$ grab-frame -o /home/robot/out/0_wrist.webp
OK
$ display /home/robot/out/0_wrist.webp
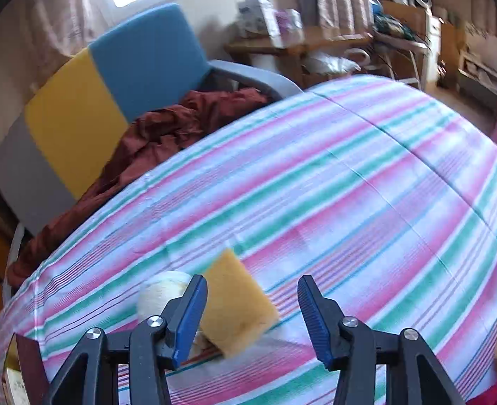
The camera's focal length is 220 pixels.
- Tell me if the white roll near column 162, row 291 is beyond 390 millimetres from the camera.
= No
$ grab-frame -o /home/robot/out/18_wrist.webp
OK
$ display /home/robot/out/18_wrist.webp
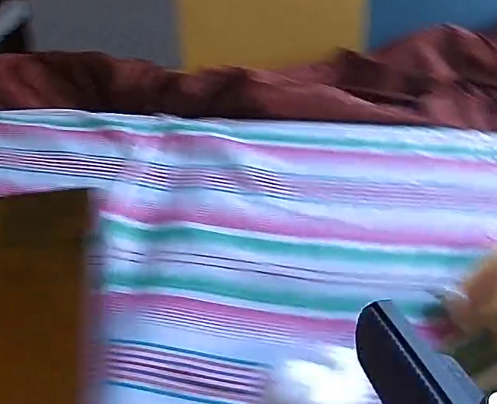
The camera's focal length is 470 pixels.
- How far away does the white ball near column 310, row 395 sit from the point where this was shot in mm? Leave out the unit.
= 229
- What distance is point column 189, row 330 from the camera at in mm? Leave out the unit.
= 294
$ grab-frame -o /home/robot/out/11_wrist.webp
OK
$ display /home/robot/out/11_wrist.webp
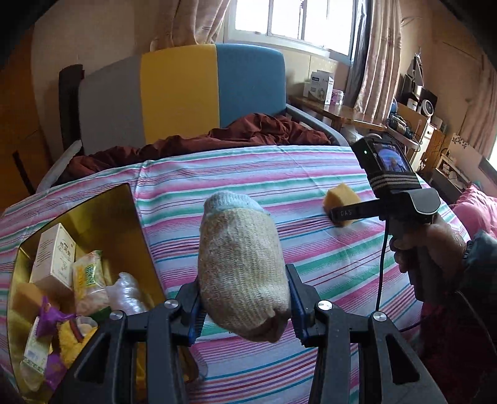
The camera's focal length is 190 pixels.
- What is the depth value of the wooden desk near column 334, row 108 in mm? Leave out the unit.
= 983
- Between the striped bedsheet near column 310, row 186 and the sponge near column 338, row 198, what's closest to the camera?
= sponge
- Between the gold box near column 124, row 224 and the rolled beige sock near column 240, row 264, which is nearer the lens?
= rolled beige sock
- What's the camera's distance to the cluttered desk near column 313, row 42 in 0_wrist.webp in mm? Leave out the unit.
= 596
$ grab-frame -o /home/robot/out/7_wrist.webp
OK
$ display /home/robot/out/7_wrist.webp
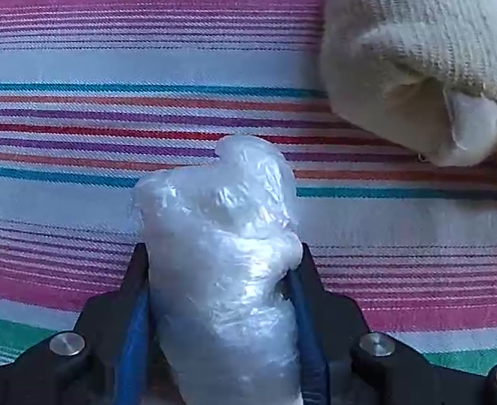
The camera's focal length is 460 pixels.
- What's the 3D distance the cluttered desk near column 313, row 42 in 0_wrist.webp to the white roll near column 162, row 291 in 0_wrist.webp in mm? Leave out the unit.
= 837
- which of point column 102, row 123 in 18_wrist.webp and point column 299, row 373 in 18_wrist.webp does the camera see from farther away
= point column 102, row 123 in 18_wrist.webp
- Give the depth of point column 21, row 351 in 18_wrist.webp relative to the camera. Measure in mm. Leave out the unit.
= 275
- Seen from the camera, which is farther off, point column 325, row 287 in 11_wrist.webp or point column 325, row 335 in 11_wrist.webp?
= point column 325, row 287 in 11_wrist.webp
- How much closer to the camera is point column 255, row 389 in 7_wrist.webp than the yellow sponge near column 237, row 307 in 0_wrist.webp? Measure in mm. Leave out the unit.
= 45
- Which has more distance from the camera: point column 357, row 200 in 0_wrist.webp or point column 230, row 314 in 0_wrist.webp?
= point column 357, row 200 in 0_wrist.webp
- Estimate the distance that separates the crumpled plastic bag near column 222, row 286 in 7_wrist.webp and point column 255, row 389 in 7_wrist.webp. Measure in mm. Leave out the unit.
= 25
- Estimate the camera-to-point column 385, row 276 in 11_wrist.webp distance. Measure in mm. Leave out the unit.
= 223
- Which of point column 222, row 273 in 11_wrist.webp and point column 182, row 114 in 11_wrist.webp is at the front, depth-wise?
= point column 222, row 273 in 11_wrist.webp
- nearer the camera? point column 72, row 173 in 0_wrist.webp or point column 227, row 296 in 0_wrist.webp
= point column 227, row 296 in 0_wrist.webp
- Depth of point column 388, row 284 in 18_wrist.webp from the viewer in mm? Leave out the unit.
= 323
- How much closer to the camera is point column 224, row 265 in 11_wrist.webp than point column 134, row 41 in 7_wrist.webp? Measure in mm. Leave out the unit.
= 56
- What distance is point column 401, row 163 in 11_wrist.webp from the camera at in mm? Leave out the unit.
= 183
